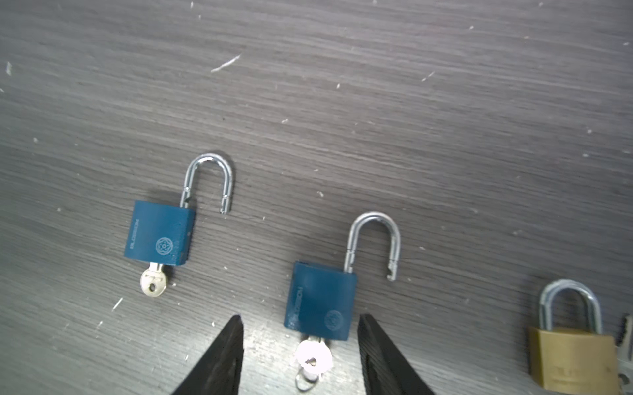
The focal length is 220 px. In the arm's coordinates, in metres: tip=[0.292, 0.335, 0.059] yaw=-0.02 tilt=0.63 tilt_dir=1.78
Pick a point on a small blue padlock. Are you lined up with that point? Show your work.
Small blue padlock: at (319, 306)
Going straight down, the gripper lands at: (308, 304)
Gap right in the image: about 0.006 m
Gap up in the image: about -0.002 m
Image right, in the arm's axes = (cos(yaw), sin(yaw)) = (cos(-0.02), sin(-0.02)) = (1.000, -0.020)
Image up, in the arm's axes = (-sin(yaw), cos(yaw)) = (0.020, 1.000)
Move = gap right * image right + gap up * image up = 0.006 * (1.000, -0.020) + (-0.002) * (0.020, 1.000) = (0.006, -0.002) m
New position = tip + move = (0.292, 0.335) + (0.006, -0.002) = (0.298, 0.333) m
Length of the move = sqrt(0.006^2 + (-0.002)^2) = 0.006 m
Lined up (within 0.02 m)? 0.006 < 0.02, so yes
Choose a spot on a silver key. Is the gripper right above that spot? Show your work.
Silver key: at (152, 278)
Going straight down, the gripper lands at: (308, 304)
Gap right in the image: about -0.102 m
Gap up in the image: about 0.010 m
Image right, in the arm's axes = (cos(yaw), sin(yaw)) = (cos(-0.02), sin(-0.02)) = (1.000, -0.020)
Image up, in the arm's axes = (-sin(yaw), cos(yaw)) = (0.020, 1.000)
Move = gap right * image right + gap up * image up = -0.102 * (1.000, -0.020) + 0.010 * (0.020, 1.000) = (-0.102, 0.012) m
New position = tip + move = (0.292, 0.335) + (-0.102, 0.012) = (0.190, 0.347) m
Length of the move = sqrt((-0.102)^2 + 0.012^2) = 0.103 m
Lined up (within 0.02 m)? 0.103 >= 0.02, so no
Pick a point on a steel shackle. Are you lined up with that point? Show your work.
Steel shackle: at (372, 216)
Going straight down, the gripper lands at: (308, 304)
Gap right in the image: about 0.038 m
Gap up in the image: about 0.047 m
Image right, in the arm's axes = (cos(yaw), sin(yaw)) = (cos(-0.02), sin(-0.02)) = (1.000, -0.020)
Image up, in the arm's axes = (-sin(yaw), cos(yaw)) = (0.020, 1.000)
Move = gap right * image right + gap up * image up = 0.038 * (1.000, -0.020) + 0.047 * (0.020, 1.000) = (0.039, 0.046) m
New position = tip + move = (0.292, 0.335) + (0.039, 0.046) = (0.331, 0.381) m
Length of the move = sqrt(0.039^2 + 0.046^2) = 0.060 m
Lined up (within 0.02 m)? 0.060 >= 0.02, so no
